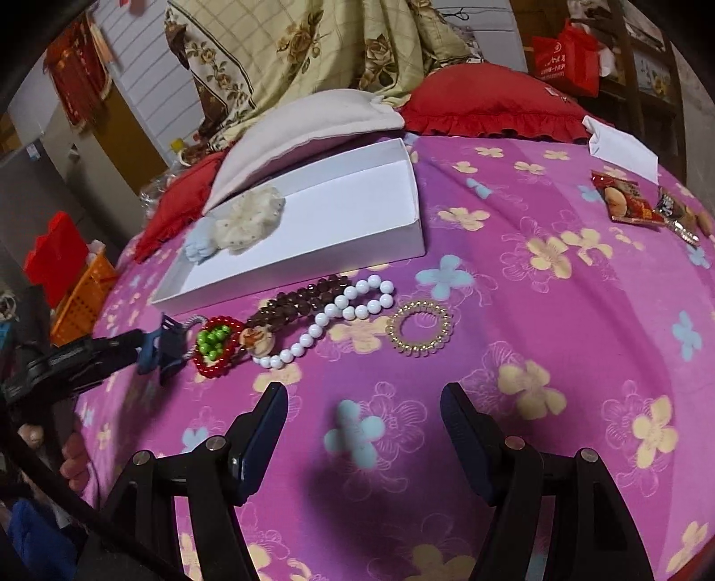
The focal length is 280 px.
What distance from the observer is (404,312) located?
7.00 inches

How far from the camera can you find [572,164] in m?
0.219

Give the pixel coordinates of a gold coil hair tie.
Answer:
(418, 329)

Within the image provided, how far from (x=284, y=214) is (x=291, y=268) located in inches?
6.05

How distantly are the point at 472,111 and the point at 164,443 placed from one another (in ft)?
1.877

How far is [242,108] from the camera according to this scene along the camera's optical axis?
2.491 feet

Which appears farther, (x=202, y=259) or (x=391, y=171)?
(x=202, y=259)

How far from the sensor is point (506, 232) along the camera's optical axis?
19.1 cm

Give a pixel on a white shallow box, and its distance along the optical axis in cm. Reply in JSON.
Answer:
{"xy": [340, 219], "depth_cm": 27.8}

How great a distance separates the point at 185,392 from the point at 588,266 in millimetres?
346

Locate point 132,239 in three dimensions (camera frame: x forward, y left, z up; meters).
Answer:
(0.742, 0.855, 0.291)

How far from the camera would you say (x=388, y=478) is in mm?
124

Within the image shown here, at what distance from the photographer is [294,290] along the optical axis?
0.236 metres

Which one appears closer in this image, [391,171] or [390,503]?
[390,503]

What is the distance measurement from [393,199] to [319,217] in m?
0.086

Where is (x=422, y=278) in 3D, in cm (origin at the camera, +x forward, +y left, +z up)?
(19.3, -4.5, 2.8)

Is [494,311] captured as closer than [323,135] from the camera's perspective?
Yes

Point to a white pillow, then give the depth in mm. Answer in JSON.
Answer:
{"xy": [309, 123], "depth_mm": 387}

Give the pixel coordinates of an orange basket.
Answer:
(83, 300)

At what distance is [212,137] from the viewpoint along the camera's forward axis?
2.603 ft

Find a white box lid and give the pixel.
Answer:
(624, 145)

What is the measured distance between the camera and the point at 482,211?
0.701 feet

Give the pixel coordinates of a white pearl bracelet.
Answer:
[331,309]
